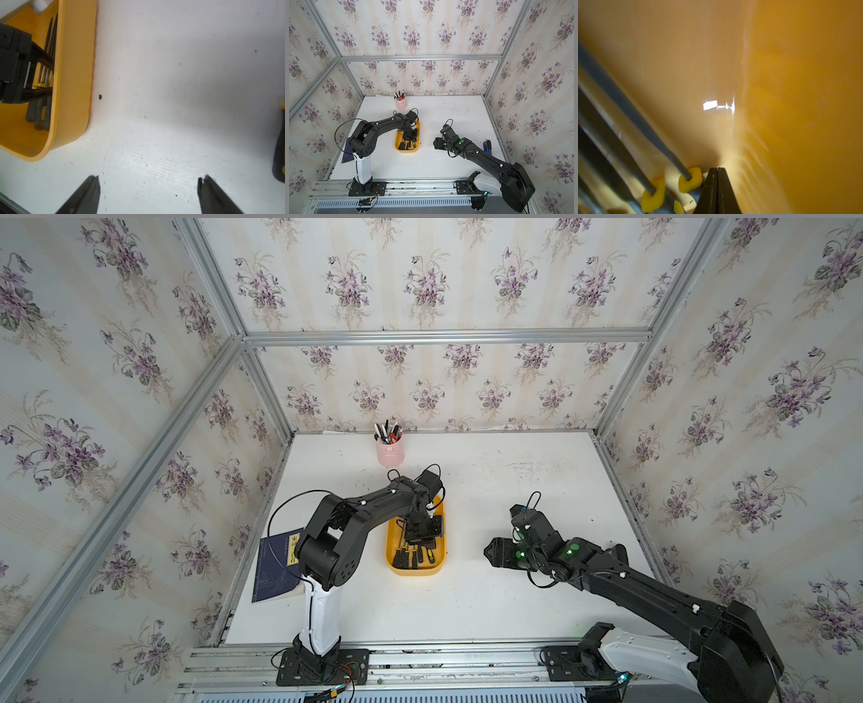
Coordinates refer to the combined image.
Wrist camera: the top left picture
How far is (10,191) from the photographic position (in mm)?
332

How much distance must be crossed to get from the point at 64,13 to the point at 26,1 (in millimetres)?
52

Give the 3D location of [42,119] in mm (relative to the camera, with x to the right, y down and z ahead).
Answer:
(-161, 18, 251)

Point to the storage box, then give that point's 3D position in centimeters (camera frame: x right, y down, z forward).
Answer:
(76, 56), at (-8.1, -5.8, 18.6)

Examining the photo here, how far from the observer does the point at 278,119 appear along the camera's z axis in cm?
13.5

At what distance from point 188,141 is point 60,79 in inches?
6.04

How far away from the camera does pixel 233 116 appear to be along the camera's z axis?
0.149 m

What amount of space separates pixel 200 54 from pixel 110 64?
118mm

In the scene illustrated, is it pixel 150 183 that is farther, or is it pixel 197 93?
pixel 150 183

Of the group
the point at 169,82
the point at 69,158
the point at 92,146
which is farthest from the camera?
the point at 69,158

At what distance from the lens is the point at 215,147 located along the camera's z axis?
0.158 meters

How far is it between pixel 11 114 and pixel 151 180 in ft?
0.803

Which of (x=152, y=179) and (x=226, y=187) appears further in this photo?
(x=152, y=179)

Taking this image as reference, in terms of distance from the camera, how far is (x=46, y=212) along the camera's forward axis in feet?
0.923

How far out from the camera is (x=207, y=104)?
0.522ft

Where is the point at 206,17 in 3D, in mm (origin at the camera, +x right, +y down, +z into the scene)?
(67, -88, 156)

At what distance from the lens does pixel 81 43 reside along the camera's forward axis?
19.2cm

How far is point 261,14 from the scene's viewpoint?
0.444 feet
